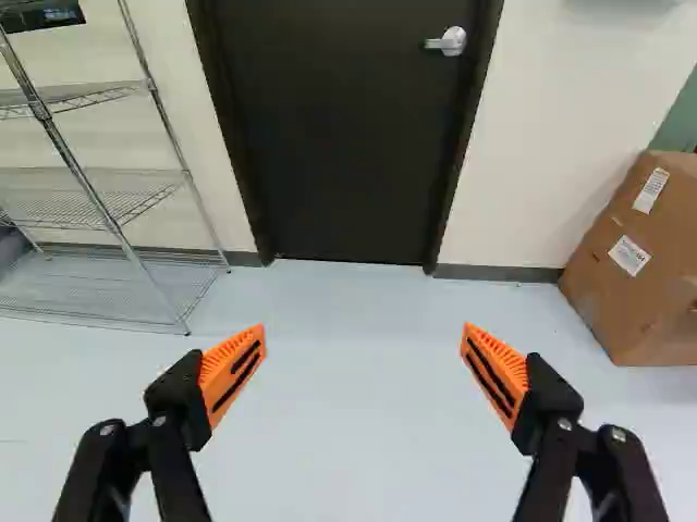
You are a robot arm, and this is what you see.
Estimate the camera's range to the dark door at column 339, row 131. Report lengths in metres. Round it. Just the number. 1.07
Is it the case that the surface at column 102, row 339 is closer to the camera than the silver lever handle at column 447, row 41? No.
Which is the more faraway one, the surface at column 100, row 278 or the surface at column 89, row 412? surface at column 100, row 278
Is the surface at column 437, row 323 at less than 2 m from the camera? Yes.
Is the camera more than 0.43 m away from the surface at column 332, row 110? Yes.
